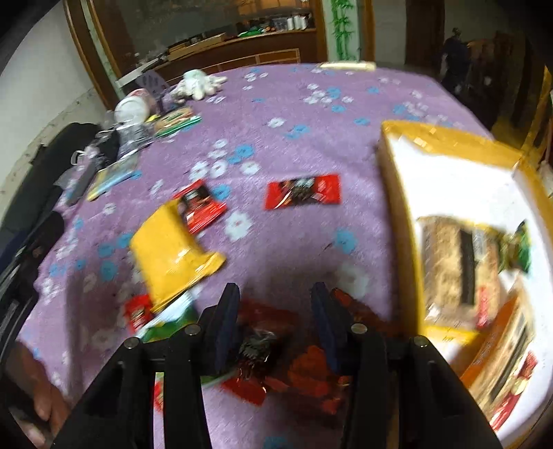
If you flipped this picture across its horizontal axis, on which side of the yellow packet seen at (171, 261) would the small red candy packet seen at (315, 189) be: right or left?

right

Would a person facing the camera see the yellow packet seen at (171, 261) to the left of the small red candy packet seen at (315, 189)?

no

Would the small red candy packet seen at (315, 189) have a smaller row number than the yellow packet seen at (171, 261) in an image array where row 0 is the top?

yes

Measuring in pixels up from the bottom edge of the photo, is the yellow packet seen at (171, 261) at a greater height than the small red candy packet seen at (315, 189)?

no

